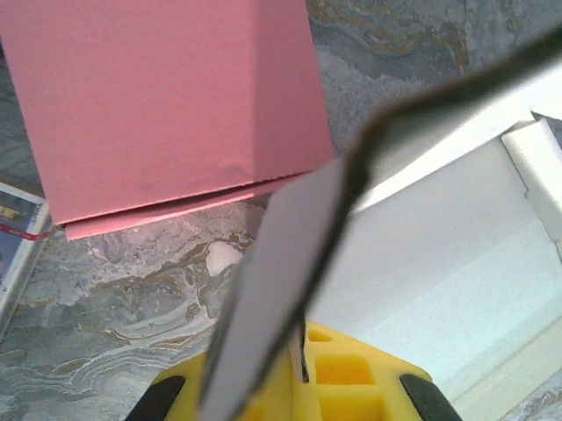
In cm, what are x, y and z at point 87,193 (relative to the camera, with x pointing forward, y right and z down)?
(14.6, -8.4, -0.8)

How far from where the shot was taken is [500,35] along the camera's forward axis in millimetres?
231

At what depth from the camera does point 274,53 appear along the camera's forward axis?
0.536ft

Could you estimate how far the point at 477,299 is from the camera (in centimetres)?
23.4

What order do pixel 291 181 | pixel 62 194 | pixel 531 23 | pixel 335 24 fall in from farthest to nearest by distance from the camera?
pixel 531 23, pixel 335 24, pixel 291 181, pixel 62 194

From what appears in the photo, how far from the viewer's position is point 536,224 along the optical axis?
24.4cm

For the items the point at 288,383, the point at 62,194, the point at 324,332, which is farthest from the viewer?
the point at 62,194

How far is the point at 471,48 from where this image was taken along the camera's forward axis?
22.6 cm

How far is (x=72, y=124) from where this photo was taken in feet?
0.469

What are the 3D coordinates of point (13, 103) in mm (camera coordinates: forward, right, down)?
(163, -130, -52)

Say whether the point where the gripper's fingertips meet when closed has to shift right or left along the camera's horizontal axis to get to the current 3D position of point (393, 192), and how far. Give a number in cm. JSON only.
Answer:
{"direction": "right", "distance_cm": 6.6}

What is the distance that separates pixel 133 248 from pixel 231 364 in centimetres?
13.0

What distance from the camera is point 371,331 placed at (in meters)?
0.215

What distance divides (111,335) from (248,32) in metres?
0.168

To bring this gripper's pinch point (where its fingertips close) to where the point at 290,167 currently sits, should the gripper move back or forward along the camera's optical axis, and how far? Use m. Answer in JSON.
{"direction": "forward", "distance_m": 0.076}

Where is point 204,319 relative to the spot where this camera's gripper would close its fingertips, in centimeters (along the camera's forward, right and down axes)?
(9.9, -4.7, 2.6)

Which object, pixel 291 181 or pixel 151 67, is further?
pixel 291 181

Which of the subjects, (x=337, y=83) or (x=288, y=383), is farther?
(x=337, y=83)

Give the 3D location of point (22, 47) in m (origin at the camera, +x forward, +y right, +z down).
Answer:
(0.137, -0.105, -0.066)

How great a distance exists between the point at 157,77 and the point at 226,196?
6.0 cm

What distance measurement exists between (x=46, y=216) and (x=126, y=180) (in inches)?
1.67

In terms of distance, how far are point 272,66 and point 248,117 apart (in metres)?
0.028

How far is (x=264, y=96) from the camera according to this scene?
16.4cm

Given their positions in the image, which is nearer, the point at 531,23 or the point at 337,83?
the point at 337,83

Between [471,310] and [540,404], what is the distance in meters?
0.107

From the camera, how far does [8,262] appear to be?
15.0 centimetres

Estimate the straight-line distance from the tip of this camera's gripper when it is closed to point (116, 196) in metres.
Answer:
0.102
